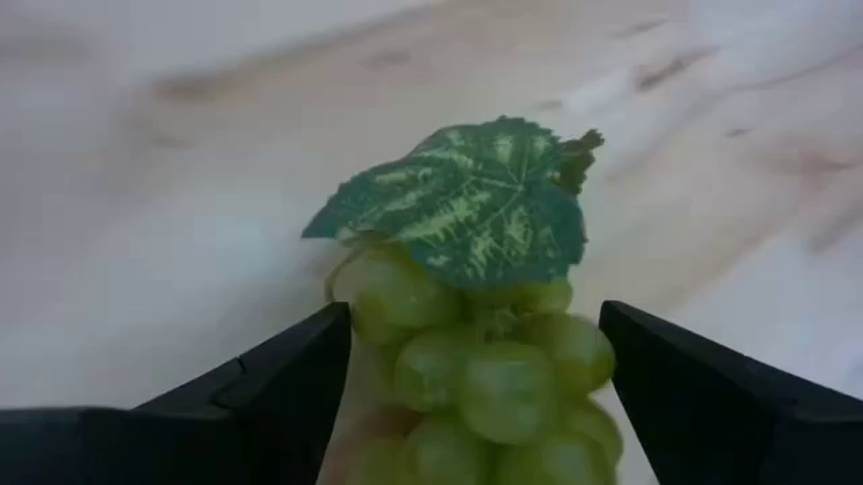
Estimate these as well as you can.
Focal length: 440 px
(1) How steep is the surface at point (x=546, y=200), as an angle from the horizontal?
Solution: 16°
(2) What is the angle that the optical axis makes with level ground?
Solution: 70°
